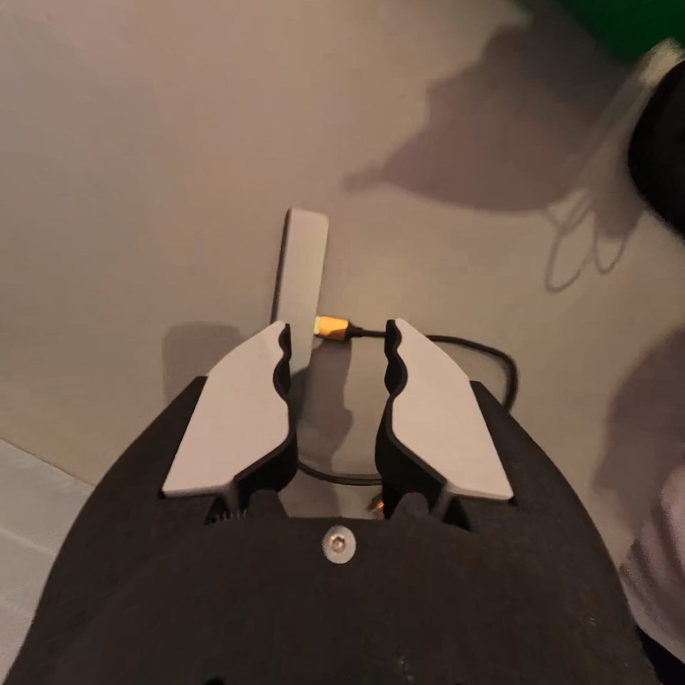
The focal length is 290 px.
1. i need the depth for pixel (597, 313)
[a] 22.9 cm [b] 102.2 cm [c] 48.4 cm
[a] 22.9 cm
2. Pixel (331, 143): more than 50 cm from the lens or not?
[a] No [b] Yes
[a] No
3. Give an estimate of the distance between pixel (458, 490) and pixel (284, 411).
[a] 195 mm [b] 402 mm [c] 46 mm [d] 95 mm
[c] 46 mm
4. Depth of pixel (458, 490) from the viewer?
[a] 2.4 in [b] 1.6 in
[a] 2.4 in
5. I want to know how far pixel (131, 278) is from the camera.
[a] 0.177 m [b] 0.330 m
[a] 0.177 m
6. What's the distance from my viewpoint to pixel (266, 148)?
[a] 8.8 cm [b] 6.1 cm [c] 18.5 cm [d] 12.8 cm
[c] 18.5 cm
